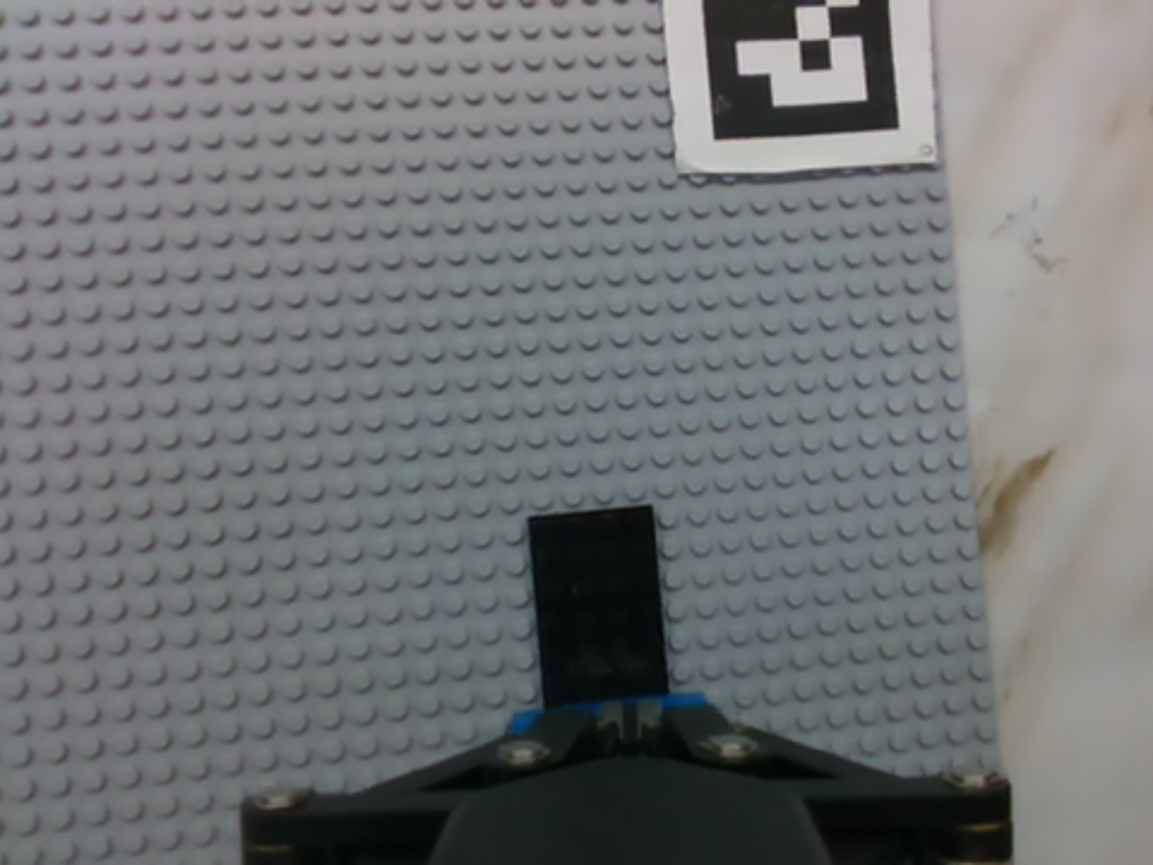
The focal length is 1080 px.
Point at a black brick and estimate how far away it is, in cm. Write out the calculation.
Position in the image: (599, 609)
Opposite edges: (536, 612), (661, 600)
Span in pixels = sqrt((661 - 536)^2 + (612 - 600)^2) = 126 px
True span ≈ 3.2 cm
Distance = focal length * true span / span in pixels = 1080 * 3.2 / 126 = 27.4 cm
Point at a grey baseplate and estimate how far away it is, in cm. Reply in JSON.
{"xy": [231, 361], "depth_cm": 26.5}
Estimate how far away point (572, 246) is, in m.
0.278
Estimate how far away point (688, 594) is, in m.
0.281
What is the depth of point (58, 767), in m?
0.260
